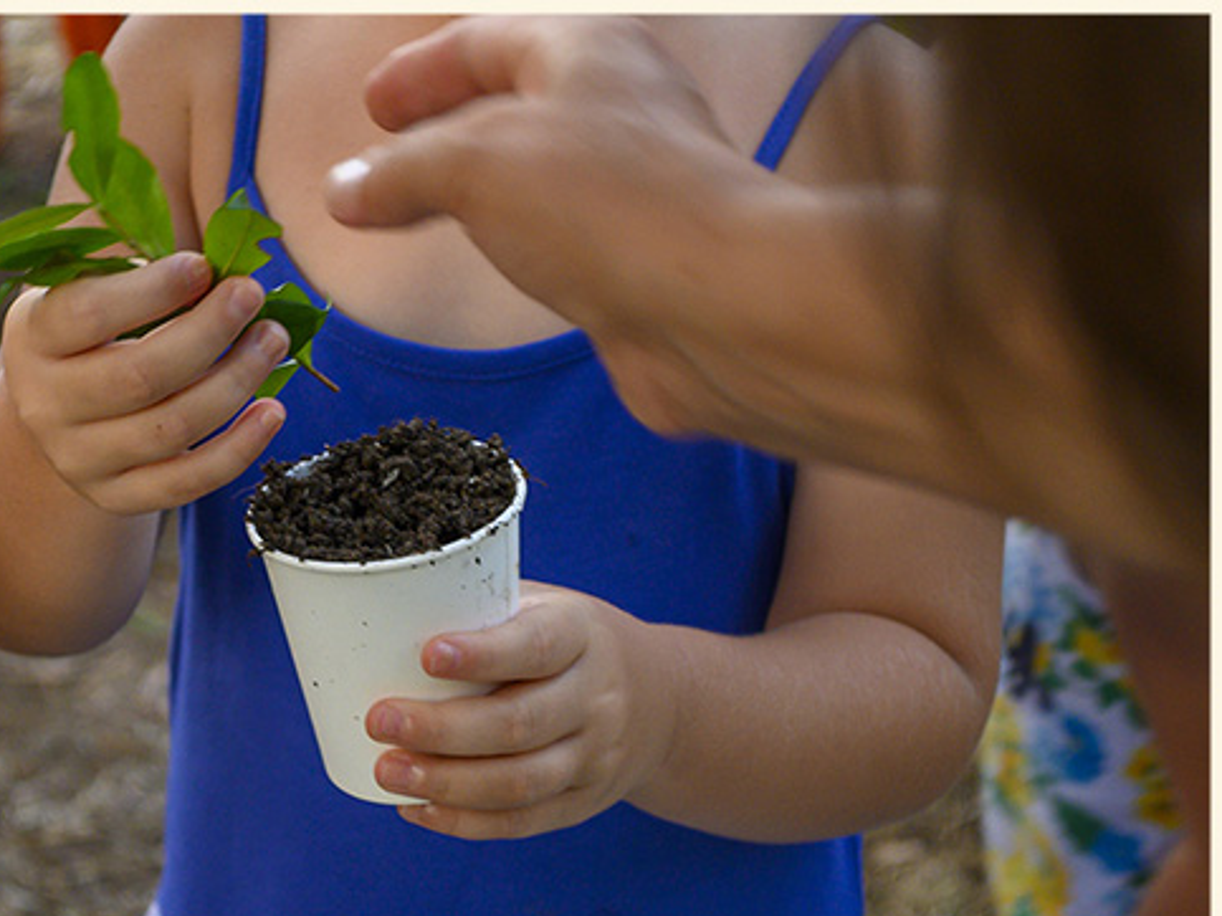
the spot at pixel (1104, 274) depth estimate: 0.537 m
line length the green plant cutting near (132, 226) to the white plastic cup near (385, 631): 0.134 m
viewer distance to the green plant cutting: 0.728 m
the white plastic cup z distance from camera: 0.730 m
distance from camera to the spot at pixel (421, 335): 0.832 m
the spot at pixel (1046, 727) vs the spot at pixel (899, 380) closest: the spot at pixel (899, 380)
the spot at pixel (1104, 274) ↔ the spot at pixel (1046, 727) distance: 0.563 m
